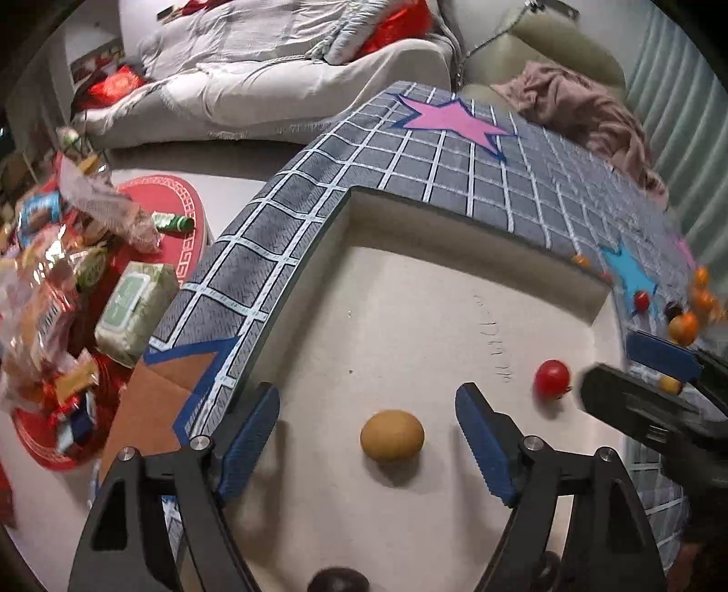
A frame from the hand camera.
Question: Depth of point x=178, y=172 from the viewer? Reply in plain English.
Answer: Point x=178, y=172 appears at a camera distance of 109.2cm.

Question: Depth of point x=136, y=267 from the viewer? Reply in plain English.
Answer: Point x=136, y=267 appears at a camera distance of 32.2cm.

Question: Depth of point x=302, y=365 from the viewer? Reply in plain English.
Answer: Point x=302, y=365 appears at a camera distance of 14.1cm.

Question: Depth of point x=506, y=251 from the viewer? Reply in plain English.
Answer: Point x=506, y=251 appears at a camera distance of 16.8cm.

